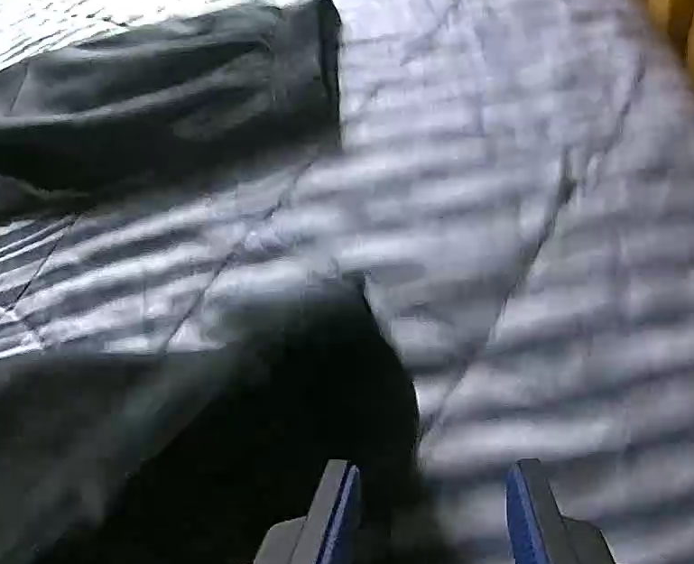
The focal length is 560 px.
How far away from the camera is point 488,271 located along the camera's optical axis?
20.3 centimetres

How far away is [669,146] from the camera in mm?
212

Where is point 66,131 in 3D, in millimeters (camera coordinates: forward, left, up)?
(287, 162, 88)

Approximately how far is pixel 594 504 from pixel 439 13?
10.44 inches

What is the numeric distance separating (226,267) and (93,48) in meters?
0.212

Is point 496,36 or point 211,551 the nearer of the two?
point 211,551

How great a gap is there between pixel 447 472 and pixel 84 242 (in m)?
0.213

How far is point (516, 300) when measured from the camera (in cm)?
19.5

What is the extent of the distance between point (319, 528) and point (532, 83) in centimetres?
22.8

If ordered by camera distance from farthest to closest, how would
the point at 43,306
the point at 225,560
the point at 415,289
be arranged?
1. the point at 43,306
2. the point at 415,289
3. the point at 225,560

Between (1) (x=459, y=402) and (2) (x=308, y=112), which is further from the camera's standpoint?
(2) (x=308, y=112)

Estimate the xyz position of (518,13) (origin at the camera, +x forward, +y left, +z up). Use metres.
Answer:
(0.280, -0.090, 0.153)

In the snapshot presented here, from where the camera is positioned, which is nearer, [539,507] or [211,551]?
[539,507]

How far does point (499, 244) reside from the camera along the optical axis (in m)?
0.208

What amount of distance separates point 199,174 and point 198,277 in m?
0.059

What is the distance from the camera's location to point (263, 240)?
0.776 feet

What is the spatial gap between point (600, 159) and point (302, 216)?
12.7 centimetres

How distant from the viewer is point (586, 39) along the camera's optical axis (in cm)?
25.7

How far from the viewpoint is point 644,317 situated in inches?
7.02

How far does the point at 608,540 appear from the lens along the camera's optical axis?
14.6 centimetres

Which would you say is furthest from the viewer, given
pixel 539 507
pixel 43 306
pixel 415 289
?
pixel 43 306

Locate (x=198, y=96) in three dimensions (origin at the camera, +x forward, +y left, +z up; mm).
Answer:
(282, 81, 99)

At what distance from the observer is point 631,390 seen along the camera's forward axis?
16.7 centimetres
